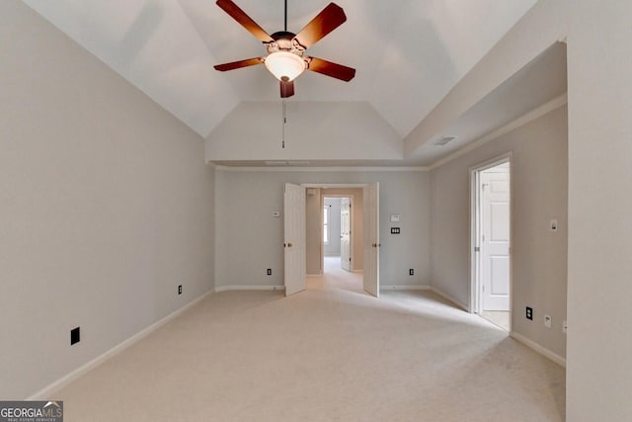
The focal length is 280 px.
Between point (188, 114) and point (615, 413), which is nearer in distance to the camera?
point (615, 413)

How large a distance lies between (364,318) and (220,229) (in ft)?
10.3

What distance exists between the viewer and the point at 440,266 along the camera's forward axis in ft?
16.1

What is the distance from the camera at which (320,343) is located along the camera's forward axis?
2.96m

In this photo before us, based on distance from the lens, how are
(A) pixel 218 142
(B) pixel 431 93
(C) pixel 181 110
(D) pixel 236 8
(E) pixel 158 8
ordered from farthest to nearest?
1. (A) pixel 218 142
2. (C) pixel 181 110
3. (B) pixel 431 93
4. (E) pixel 158 8
5. (D) pixel 236 8

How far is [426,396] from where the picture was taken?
205cm

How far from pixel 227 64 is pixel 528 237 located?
342 centimetres

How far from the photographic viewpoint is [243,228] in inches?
211

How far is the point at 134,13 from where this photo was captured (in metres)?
2.38

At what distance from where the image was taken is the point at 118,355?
2.66 meters

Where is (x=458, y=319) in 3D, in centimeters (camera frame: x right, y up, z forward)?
(189, -144, 368)

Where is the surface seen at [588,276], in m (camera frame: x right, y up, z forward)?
(1.47, -0.35, 1.50)

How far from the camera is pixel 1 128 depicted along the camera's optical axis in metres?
1.73

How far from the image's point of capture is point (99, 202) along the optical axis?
2506 mm

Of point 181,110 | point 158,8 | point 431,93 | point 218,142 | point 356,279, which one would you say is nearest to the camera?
point 158,8

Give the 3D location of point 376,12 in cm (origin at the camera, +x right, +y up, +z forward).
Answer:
(59, 193, 270)

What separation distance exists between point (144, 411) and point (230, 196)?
12.7ft

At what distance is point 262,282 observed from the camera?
17.5 ft

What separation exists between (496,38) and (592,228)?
1.53m

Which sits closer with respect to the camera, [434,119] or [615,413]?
[615,413]

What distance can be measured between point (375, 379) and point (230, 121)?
13.9ft

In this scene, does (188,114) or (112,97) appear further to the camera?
(188,114)

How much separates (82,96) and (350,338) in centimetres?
342
